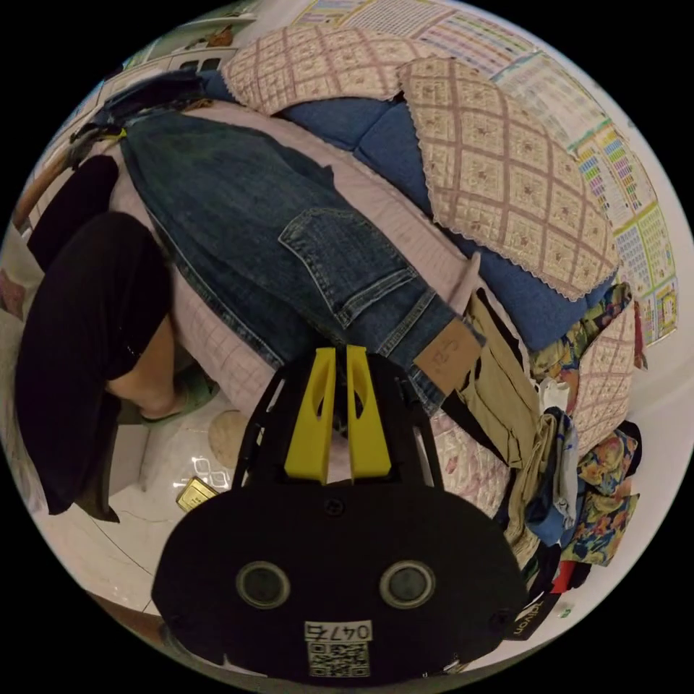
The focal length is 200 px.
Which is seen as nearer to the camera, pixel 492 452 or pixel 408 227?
pixel 492 452

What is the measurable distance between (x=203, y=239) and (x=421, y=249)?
0.611 m

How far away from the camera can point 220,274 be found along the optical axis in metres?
0.279

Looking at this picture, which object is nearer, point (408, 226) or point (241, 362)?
point (241, 362)

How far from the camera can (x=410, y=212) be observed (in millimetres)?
663

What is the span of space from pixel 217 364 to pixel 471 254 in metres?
0.952

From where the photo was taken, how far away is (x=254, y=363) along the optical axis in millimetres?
300

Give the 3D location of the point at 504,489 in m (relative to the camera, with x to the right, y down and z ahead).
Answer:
(0.534, 0.477, 0.466)

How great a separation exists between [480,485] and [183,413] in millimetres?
1153

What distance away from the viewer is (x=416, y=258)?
56.3 centimetres

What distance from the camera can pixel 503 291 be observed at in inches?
28.89

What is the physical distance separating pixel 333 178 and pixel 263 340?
20.95 inches

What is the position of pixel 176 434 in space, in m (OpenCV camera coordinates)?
(-0.829, 0.402, 0.706)

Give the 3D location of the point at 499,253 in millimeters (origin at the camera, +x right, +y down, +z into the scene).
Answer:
(604, -386, 622)

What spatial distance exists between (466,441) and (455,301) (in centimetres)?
37.1

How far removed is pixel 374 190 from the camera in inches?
23.87

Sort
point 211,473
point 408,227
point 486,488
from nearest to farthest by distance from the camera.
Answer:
point 486,488 → point 408,227 → point 211,473

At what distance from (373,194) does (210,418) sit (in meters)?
1.193

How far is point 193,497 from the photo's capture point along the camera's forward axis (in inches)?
25.18

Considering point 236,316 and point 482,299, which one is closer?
point 236,316

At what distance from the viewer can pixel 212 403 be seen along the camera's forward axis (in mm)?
853

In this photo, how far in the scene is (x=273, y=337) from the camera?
29.1 centimetres

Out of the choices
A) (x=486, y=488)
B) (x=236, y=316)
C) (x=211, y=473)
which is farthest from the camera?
(x=211, y=473)
